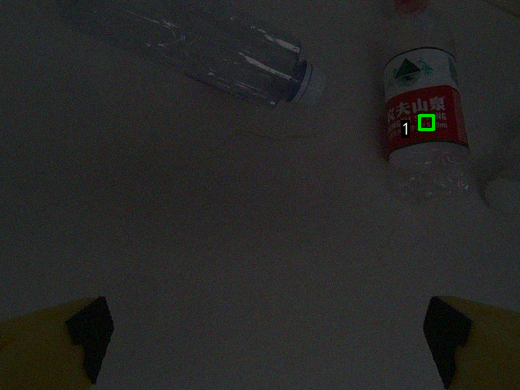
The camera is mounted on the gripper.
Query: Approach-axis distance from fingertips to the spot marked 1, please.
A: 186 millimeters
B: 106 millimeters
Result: A
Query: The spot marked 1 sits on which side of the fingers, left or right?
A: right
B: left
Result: A
